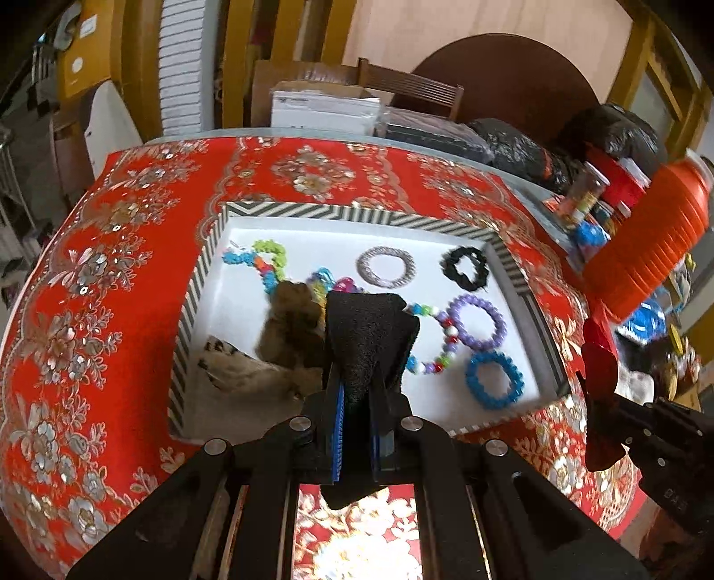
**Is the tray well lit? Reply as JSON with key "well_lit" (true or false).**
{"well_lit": true}

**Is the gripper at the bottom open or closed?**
Closed on black fabric

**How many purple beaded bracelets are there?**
There is one purple beaded bracelet.

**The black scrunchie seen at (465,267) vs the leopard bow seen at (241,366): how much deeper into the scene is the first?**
15.7 cm

